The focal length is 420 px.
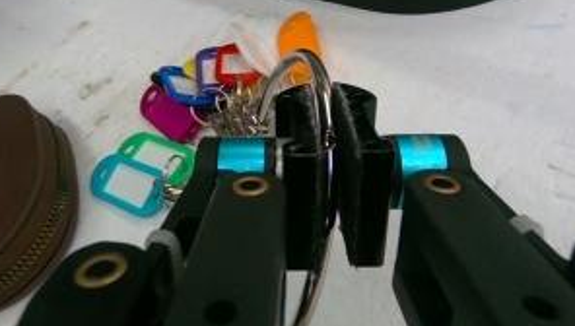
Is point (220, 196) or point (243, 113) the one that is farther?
point (243, 113)

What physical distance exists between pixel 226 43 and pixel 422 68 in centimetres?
10.8

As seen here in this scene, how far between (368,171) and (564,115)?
0.375 ft

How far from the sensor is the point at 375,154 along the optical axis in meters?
0.080

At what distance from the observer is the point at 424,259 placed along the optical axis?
69 millimetres

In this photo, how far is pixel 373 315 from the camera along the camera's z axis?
13.4 cm

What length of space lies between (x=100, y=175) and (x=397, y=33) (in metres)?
0.155

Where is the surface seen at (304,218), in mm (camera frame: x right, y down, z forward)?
(3, 11, 84)

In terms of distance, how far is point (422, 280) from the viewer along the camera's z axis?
0.072m

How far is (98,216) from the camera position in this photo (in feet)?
0.618

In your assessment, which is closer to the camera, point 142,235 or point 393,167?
point 393,167

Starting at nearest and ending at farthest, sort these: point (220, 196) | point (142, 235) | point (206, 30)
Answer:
point (220, 196), point (142, 235), point (206, 30)

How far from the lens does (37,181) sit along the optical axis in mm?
171

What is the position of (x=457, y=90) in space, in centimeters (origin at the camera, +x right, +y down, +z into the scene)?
(7.0, -3.0, 17.2)

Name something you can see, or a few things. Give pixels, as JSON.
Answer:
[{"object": "key ring", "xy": [323, 88]}]

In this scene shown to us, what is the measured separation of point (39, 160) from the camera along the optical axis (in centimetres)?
17.8

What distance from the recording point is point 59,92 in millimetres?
251

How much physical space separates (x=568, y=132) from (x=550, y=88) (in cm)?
2.2
